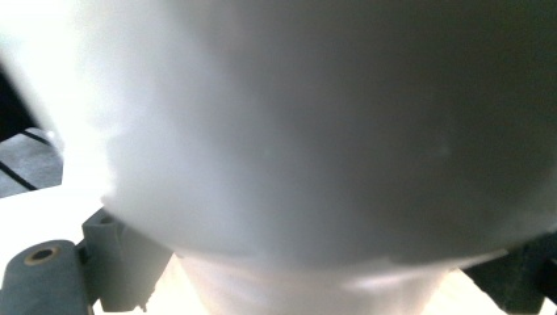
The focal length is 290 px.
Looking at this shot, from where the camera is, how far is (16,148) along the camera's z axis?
1.500 metres

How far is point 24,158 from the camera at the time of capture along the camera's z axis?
1439 mm

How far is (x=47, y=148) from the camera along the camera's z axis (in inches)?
58.65

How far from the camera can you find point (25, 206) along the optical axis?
331mm

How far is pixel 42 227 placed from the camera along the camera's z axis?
30.5 cm

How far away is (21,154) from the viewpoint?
1.465 meters

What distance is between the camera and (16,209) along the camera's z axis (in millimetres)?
329
